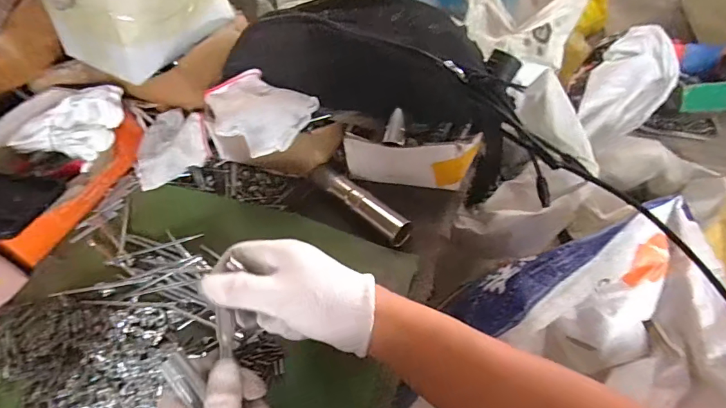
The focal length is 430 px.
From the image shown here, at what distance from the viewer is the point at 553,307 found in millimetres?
415

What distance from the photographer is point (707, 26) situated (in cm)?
110.6

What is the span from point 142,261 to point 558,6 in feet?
2.093

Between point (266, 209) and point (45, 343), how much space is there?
0.222 meters

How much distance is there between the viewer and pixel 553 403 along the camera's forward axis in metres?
0.279

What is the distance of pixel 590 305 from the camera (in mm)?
478

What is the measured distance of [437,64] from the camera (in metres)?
0.409

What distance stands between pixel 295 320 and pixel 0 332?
29.5cm

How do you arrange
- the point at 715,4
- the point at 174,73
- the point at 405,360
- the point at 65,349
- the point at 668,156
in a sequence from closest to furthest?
1. the point at 405,360
2. the point at 65,349
3. the point at 174,73
4. the point at 668,156
5. the point at 715,4

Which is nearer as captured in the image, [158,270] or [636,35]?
[158,270]

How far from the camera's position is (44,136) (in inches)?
18.92

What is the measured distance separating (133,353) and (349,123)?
0.943ft

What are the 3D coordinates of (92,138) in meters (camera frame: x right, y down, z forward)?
(-0.279, -0.067, 0.444)

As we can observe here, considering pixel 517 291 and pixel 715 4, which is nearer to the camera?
pixel 517 291

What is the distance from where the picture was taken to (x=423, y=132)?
1.436 feet

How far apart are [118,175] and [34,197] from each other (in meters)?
0.167

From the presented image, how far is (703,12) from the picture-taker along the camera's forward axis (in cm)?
109.5

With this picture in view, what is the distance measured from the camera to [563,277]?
418 mm

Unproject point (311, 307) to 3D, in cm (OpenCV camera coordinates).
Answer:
(-3.3, 6.8, 28.2)

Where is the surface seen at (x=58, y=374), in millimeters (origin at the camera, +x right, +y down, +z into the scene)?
(-251, 140, 354)

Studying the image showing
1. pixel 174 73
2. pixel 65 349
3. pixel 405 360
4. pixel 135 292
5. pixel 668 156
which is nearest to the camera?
pixel 405 360

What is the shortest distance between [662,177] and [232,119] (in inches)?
34.95

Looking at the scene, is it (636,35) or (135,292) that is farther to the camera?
(636,35)
